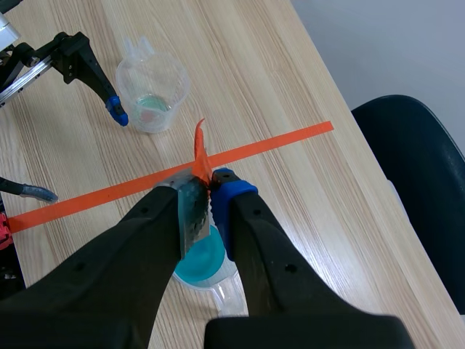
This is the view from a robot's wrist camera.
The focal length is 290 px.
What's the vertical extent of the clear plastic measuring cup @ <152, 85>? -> approx. 0.08 metres
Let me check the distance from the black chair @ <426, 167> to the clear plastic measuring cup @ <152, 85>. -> approx. 0.52 metres
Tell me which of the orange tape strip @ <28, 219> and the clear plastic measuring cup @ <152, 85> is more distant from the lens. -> the clear plastic measuring cup
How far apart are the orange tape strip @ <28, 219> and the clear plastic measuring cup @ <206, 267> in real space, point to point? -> approx. 0.23 metres
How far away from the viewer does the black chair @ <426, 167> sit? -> approx. 0.55 metres
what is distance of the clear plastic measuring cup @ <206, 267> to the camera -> approx. 0.38 metres
